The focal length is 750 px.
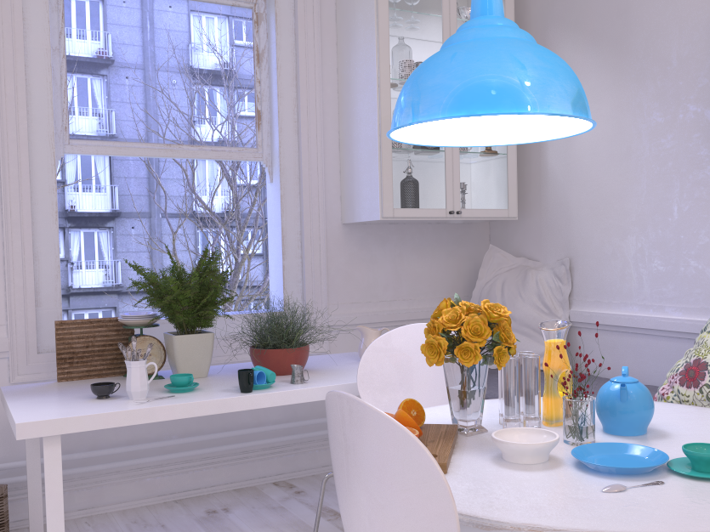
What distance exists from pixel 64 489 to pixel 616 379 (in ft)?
7.90

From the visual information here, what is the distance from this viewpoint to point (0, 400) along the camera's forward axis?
3.10 meters

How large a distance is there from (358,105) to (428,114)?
180 centimetres

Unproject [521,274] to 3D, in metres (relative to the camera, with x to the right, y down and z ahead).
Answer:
(0.87, 0.05, 3.91)

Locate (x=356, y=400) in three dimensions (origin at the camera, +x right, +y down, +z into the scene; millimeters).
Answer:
(3, 233, 1296)

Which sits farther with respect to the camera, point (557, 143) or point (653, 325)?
point (557, 143)

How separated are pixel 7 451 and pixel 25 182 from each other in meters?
1.11

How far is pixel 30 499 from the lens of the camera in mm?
2844

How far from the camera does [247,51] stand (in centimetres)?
375

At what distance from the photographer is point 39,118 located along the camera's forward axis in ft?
10.5

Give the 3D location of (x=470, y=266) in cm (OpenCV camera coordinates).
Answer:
(65, 0, 422)

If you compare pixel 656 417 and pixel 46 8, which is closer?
pixel 656 417

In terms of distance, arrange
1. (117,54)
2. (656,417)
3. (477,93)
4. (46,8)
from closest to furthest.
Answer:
(477,93) < (656,417) < (46,8) < (117,54)

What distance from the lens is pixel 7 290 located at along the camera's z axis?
309 centimetres

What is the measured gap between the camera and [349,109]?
12.2 ft

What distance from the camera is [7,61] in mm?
3101

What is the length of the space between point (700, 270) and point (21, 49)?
2927 millimetres

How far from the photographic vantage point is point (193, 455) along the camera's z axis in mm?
3409

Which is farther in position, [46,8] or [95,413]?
[46,8]

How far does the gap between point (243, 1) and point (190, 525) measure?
2.44m

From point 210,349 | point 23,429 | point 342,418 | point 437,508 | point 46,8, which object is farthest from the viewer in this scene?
point 46,8

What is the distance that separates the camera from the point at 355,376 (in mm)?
2840

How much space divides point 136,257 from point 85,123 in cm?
337
